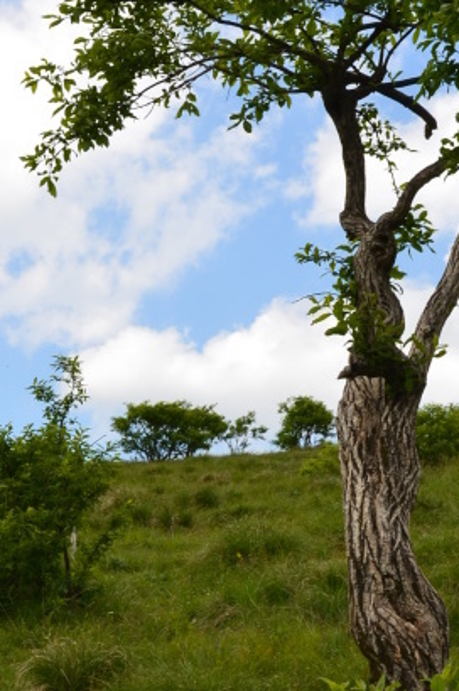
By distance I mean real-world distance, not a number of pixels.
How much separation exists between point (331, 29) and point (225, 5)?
0.83 meters

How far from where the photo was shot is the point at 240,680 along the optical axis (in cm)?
834

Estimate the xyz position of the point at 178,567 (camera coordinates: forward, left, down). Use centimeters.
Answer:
(1293, 66, 286)

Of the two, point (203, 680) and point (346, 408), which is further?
point (203, 680)

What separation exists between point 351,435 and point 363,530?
2.19ft

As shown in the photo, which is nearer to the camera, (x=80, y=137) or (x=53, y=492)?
(x=80, y=137)

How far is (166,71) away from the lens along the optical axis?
8.33 m

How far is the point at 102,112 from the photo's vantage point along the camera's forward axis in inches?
326

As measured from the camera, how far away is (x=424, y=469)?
18.0 m

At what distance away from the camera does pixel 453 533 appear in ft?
41.7

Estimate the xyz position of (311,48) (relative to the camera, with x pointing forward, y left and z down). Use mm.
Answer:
(7791, -627, -2262)

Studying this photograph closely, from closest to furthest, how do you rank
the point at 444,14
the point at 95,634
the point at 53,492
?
the point at 444,14 → the point at 95,634 → the point at 53,492

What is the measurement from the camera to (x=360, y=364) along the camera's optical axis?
6.55 metres

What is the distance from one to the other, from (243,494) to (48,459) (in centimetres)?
632

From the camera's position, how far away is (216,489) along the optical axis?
18216 millimetres

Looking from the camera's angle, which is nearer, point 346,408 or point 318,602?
point 346,408

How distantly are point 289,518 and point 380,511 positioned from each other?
9.09 m

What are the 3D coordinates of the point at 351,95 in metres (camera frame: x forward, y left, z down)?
(7.86, -0.95, -1.92)

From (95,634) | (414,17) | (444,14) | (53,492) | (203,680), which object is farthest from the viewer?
(53,492)

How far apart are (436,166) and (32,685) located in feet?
17.7

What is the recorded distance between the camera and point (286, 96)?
800 cm

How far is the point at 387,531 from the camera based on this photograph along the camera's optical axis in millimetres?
6177

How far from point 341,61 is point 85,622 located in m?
6.18
